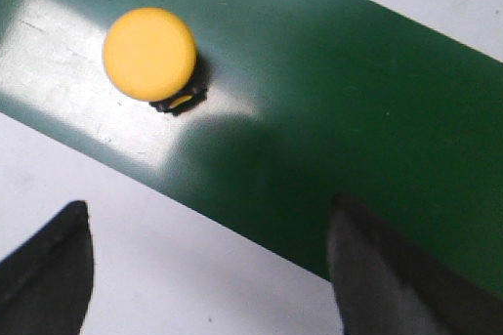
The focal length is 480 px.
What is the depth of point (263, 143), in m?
0.262
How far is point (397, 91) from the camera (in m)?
0.260
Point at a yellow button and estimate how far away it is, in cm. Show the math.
Position in the image: (149, 55)
Edges: (149, 8), (149, 101)
Span in the image = 101 - 8 = 93 px
Actual span ≈ 3.6 cm
Depth = focal length * actual span / span in the image = 480 * 3.6 / 93 = 18.6 cm
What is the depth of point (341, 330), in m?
0.324
